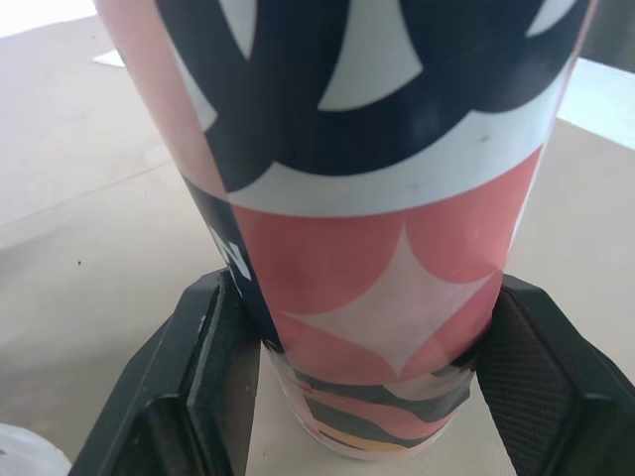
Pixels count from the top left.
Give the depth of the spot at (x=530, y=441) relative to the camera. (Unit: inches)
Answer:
approximately 2.6 in
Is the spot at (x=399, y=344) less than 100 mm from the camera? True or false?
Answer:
true
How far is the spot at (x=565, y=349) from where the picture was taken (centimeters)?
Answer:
approximately 6.0 cm
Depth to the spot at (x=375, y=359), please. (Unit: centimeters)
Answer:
approximately 6.4 cm
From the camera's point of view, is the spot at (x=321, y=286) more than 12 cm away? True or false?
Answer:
false
